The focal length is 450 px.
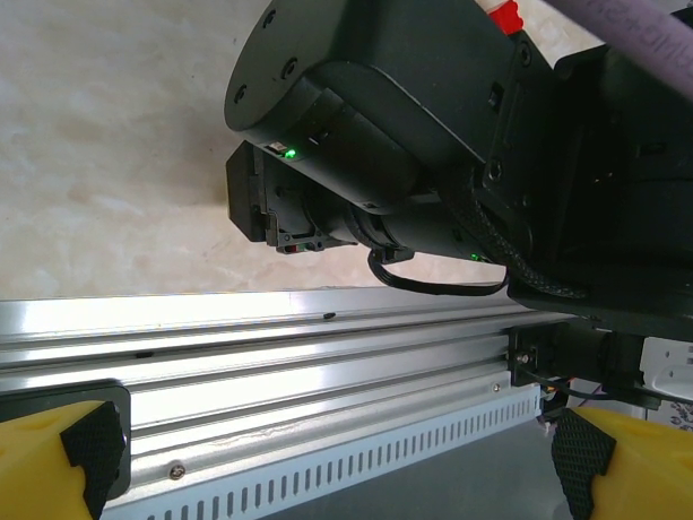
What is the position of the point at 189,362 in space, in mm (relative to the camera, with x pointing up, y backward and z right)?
(-69, -298, -107)

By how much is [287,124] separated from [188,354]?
0.742 feet

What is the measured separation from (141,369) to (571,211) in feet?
0.856

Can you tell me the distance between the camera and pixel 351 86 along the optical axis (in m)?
0.106

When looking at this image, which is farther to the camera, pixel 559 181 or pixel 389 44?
pixel 559 181

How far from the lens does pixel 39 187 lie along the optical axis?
24.2 cm

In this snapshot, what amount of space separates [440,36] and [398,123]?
2.2 cm

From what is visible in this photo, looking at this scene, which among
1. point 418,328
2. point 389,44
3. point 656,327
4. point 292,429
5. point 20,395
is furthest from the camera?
point 418,328

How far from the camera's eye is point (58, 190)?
248mm

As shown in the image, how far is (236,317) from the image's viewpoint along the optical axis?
0.317 meters

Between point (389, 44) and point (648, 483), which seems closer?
point (648, 483)

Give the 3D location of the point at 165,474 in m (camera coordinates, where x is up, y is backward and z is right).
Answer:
(-0.142, -0.288, -0.120)

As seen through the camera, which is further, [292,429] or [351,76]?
[292,429]

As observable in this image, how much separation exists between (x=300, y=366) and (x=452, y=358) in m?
0.184

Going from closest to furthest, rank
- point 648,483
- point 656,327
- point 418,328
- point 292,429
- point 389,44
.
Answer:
point 648,483 < point 389,44 < point 656,327 < point 292,429 < point 418,328

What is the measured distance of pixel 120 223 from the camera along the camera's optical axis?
26.8cm

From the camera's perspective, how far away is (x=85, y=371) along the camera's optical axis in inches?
10.24

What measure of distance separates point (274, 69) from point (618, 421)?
11.4cm

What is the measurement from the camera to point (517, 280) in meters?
0.137

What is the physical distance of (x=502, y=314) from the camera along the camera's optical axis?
20.15 inches

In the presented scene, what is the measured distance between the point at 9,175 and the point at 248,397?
0.670 ft

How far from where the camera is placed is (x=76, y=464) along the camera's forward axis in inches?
3.06

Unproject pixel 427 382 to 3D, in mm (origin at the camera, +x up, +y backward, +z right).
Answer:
(-120, -438, 80)
